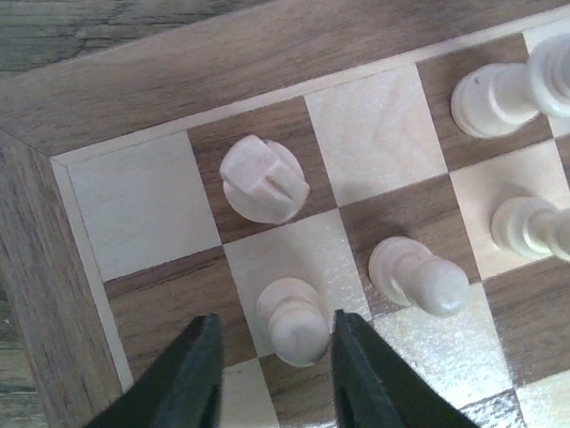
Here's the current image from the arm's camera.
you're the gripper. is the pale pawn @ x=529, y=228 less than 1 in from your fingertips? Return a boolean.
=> false
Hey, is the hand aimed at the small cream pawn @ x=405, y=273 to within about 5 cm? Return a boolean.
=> true
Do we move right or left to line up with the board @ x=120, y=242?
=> left
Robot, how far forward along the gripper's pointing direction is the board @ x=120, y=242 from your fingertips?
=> 1.6 cm
